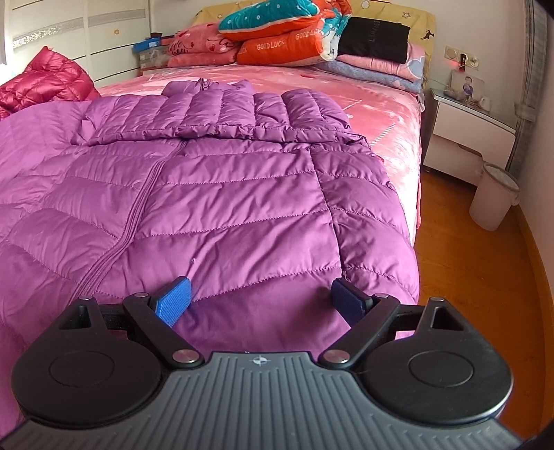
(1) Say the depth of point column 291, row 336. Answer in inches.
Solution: 5.7 in
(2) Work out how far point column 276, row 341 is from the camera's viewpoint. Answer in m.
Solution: 0.144 m
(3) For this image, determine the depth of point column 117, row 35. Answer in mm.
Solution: 1581 mm
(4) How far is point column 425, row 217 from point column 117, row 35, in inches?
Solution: 114.3 in
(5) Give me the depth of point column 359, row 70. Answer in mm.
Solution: 1119 mm
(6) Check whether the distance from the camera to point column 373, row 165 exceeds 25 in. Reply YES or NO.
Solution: NO
